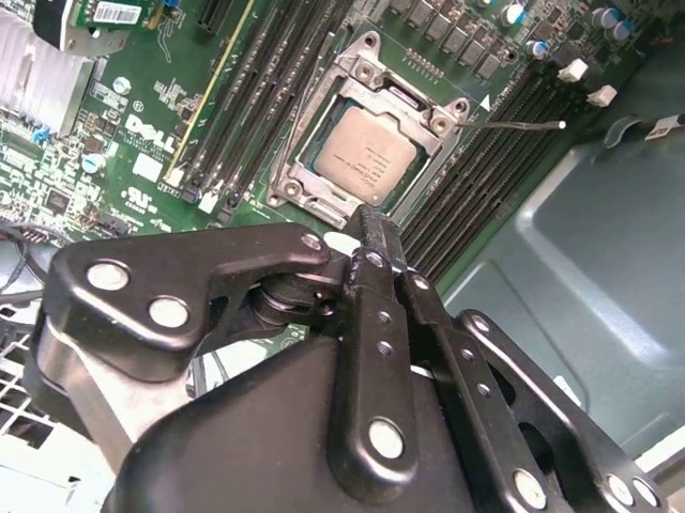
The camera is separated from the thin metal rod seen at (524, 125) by 170mm.
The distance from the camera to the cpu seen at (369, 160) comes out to 223mm.
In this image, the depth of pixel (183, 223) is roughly 247mm.
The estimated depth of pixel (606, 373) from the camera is 150mm.
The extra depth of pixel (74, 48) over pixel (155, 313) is 83mm.
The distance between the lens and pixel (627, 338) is 151mm.
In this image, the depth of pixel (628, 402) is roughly 138mm.
